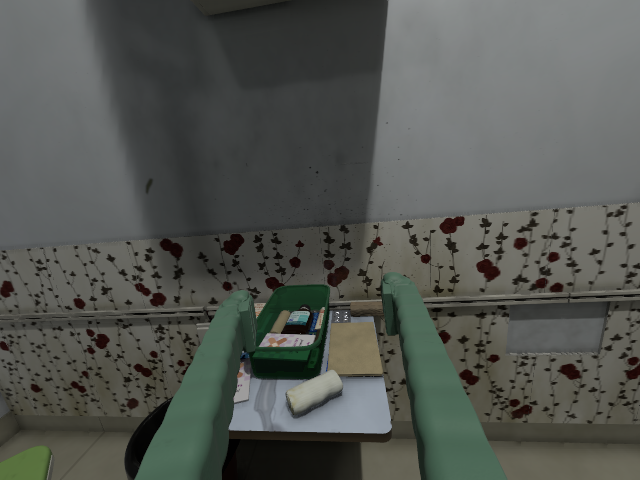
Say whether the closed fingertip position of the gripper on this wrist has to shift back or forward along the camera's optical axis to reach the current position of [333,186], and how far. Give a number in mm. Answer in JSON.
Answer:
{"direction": "forward", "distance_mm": 445}

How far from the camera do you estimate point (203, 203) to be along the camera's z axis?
719mm

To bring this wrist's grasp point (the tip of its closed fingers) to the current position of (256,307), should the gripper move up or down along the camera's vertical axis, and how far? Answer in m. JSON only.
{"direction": "down", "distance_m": 0.133}

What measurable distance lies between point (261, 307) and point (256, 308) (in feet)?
0.04

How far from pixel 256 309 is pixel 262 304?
28 mm

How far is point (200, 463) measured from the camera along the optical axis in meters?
0.08

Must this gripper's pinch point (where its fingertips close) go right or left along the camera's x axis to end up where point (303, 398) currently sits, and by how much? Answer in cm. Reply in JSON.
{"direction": "left", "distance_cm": 2.6}

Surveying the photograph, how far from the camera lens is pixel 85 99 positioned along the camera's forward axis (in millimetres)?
677

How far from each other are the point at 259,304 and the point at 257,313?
0.05m

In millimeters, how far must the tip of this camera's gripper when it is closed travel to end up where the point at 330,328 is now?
462

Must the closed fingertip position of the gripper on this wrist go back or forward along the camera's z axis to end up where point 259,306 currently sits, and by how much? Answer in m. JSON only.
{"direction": "forward", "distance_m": 0.515}

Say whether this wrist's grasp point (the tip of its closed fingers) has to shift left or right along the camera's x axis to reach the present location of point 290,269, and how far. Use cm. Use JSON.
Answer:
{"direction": "left", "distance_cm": 8.1}

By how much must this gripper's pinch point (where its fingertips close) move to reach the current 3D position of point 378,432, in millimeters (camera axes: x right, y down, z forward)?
(88, 229, 164)

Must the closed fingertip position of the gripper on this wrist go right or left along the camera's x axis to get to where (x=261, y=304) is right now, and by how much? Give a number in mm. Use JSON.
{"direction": "left", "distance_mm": 165}

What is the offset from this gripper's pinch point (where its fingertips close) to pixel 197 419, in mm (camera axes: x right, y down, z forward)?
(-40, 5, -137)

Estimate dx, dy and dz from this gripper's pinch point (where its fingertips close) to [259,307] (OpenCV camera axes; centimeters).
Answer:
(-16.7, 13.2, 50.9)

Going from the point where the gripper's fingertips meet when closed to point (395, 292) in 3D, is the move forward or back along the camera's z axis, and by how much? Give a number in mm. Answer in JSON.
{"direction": "back", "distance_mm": 33}

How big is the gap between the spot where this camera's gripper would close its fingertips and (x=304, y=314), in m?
0.45

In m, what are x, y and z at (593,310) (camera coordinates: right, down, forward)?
(0.713, 0.184, 0.689)

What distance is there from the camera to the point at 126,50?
0.64 metres
